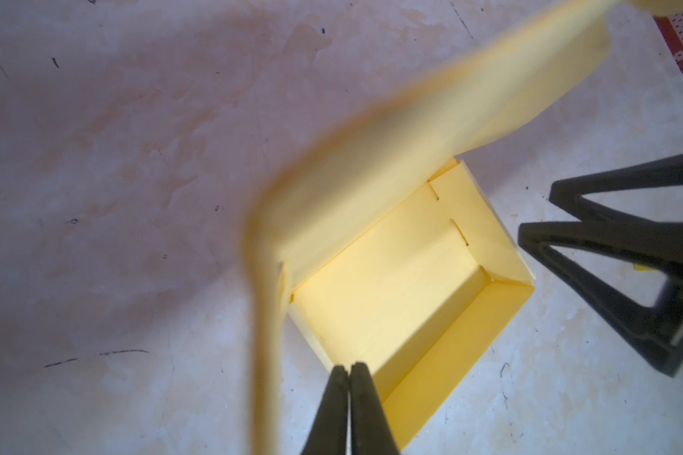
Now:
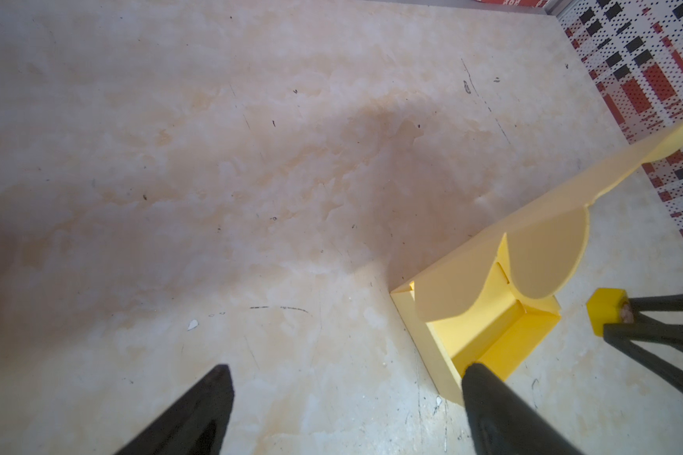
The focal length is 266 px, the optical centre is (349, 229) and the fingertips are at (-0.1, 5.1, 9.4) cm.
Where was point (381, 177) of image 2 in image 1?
[261, 122]
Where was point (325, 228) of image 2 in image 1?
[168, 219]
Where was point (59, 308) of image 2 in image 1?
out of view
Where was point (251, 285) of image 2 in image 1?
[42, 333]
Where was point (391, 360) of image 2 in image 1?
[291, 388]
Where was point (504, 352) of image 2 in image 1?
[462, 338]
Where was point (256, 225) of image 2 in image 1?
[41, 238]
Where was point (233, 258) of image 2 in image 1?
[4, 298]
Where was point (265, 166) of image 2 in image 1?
[45, 138]
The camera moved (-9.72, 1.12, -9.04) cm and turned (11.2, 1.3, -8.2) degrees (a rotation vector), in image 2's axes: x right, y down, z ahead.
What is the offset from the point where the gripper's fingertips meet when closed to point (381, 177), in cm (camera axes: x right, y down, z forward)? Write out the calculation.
Same point in image 1: (261, 122)
Lens distortion: small
With the camera's turn undone = (261, 122) rotated by (-11.2, -1.3, 8.2) degrees = (272, 167)
Disparity in x = 272 - 381 = -109 px
Pixels from centre = 272 - 349 = -77 px
Depth = (focal length × move right - pixels from centre × move ahead) / disparity = (266 × (-9.72) - (-77) × (-9.04)) / (-109) = (-2585.52 - 696.08) / (-109) = -3281.6 / (-109) = 30.1 cm
Right of the camera ≈ 3.7 cm
Down from the camera ≈ -5.6 cm
From the fingertips = (right, down, depth) - fingertips = (3.7, -5.6, 30.1) - (-0.1, 5.1, 9.4) = (3.8, -10.7, 20.7) cm
Between the fingers? no
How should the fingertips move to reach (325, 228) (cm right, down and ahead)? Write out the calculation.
Same point in image 1: (168, 219)
Lens distortion: small
With the camera's turn undone = (168, 219) rotated by (-11.2, -1.3, 8.2) degrees = (158, 245)
Disparity in x = 158 - 325 = -167 px
Pixels from centre = 158 - 349 = -191 px
Depth = (focal length × move right - pixels from centre × move ahead) / disparity = (266 × (-9.72) - (-191) × (-9.04)) / (-167) = (-2585.52 - 1726.64) / (-167) = -4312.16 / (-167) = 25.8 cm
Right of the camera = (x - centre x) × depth / focal length = (325 - 349) × 25.8 / 266 = -2.3 cm
Down from the camera = (y - centre y) × depth / focal length = (228 - 229) × 25.8 / 266 = -0.1 cm
From the fingertips = (right, down, depth) - fingertips = (-2.3, -0.1, 25.8) - (-0.1, 5.1, 9.4) = (-2.2, -5.2, 16.4) cm
Between the fingers? no
